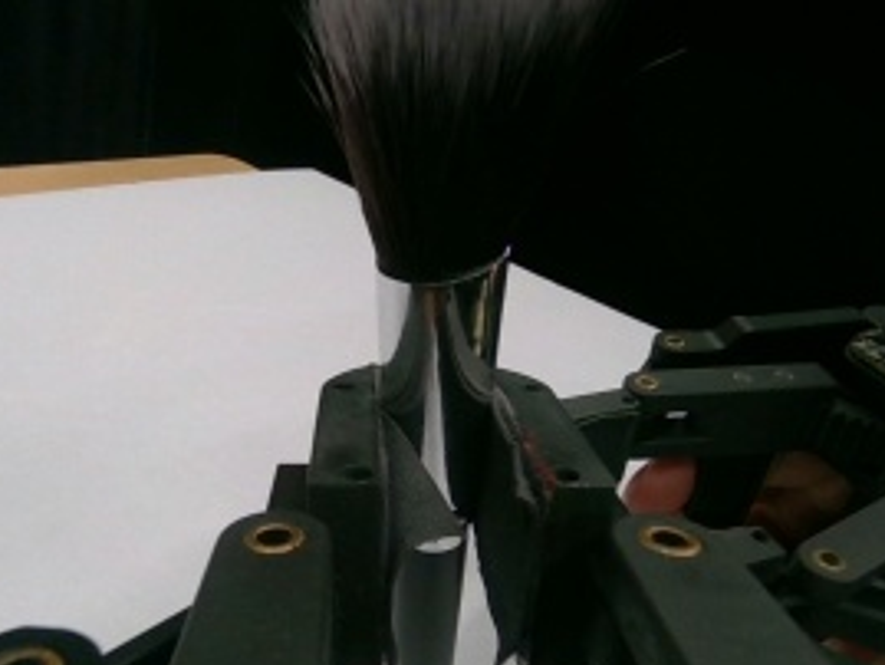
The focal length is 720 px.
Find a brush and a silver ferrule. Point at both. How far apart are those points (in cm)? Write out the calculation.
Brush: pixel (449, 74), depth: about 7.0 cm
Silver ferrule: pixel (439, 320), depth: about 8.7 cm
Gap in the image plane: about 2.2 cm
Depth gap = 8.7 - 7.0 = 1.7 cm
Straight-line distance = sqrt(gap in the image plane^2 + depth gap^2) = sqrt(2.2^2 + 1.7^2) = 2.8 cm
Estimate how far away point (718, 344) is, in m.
0.19
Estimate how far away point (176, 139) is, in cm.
145.0
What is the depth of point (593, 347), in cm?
44.8
